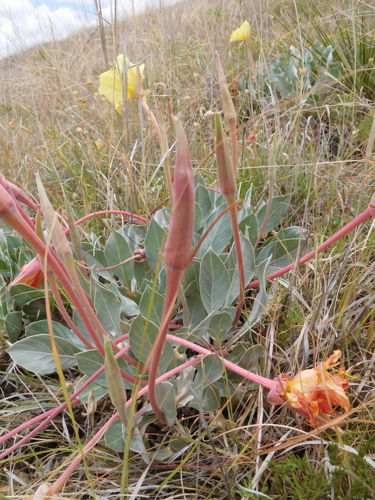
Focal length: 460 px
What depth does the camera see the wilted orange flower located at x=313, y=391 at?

25.7 cm

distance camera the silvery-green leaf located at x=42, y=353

33.2 cm

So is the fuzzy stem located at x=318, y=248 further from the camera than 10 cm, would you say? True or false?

true

